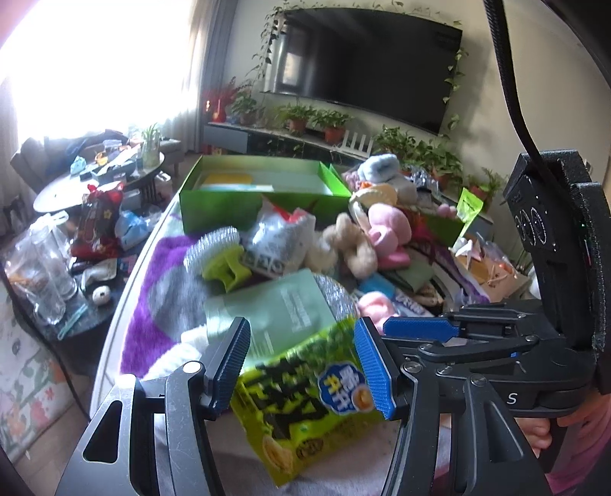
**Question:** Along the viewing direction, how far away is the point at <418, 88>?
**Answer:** Roughly 114.9 centimetres

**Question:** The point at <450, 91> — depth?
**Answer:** Roughly 103.2 centimetres

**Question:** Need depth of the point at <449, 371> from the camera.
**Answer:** Roughly 7.1 centimetres

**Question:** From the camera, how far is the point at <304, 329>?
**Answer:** Roughly 20.1 centimetres

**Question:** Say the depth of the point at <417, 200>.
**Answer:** Roughly 42.4 centimetres

